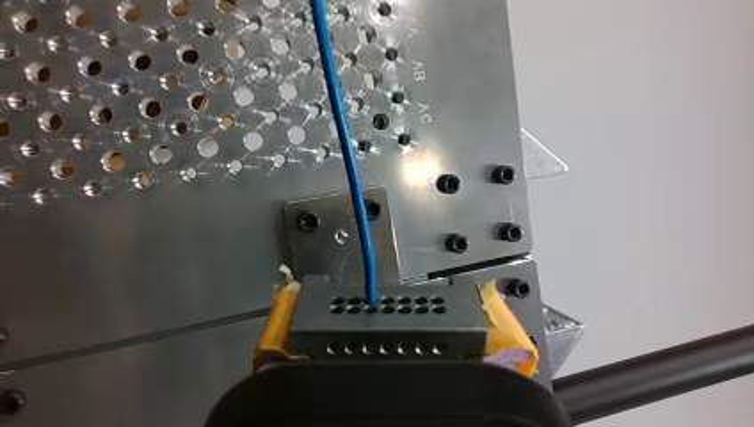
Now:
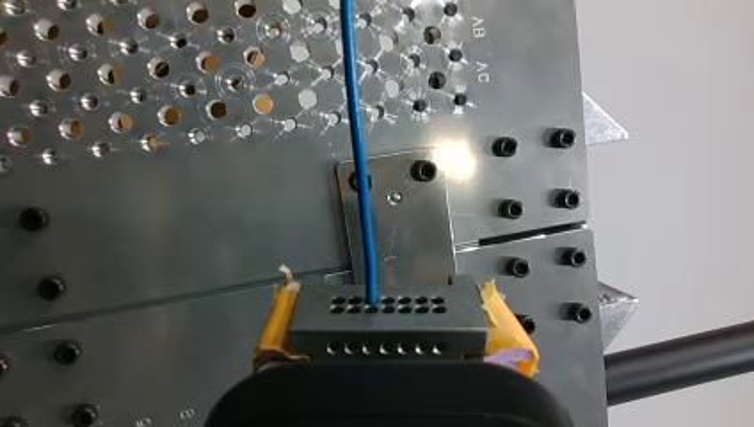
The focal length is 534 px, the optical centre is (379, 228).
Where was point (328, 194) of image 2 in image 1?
[275, 235]
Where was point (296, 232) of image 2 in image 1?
[244, 272]
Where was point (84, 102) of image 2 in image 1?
[24, 150]
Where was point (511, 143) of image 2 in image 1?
[453, 180]
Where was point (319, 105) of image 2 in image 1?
[264, 148]
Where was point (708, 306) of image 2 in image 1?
[652, 328]
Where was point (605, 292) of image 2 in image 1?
[553, 318]
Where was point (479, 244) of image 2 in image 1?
[427, 278]
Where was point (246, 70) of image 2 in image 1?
[190, 114]
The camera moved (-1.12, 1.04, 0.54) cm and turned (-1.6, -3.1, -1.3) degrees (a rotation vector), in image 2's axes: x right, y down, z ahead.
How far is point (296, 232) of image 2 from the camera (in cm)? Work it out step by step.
Match in image 1: (244, 272)
Lens distortion: small
Without the rotation = (244, 272) rotated by (1.6, 3.1, 1.3) degrees = (274, 254)
Shift in x = 274 - 296 = -22 px
Pixels from centre = 274 - 379 = -105 px
Depth = (focal length * move right - pixels from centre * move ahead) / shift = (534 * (-1.12) - (-105) * 0.54) / (-22) = (-598.08 - (-56.7)) / (-22) = -541.38 / (-22) = 24.6 cm
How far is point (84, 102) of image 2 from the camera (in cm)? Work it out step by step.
Match in image 1: (24, 150)
Lens distortion: small
Without the rotation = (24, 150) rotated by (1.6, 3.1, 1.3) degrees = (65, 130)
Shift in y = 130 - 102 = 28 px
Pixels from centre = 130 - 228 = -98 px
Depth = (focal length * move down - pixels from centre * move ahead) / shift = (534 * 1.04 - (-98) * 0.54) / 28 = (555.36 - (-52.92)) / 28 = 608.28 / 28 = 21.7 cm
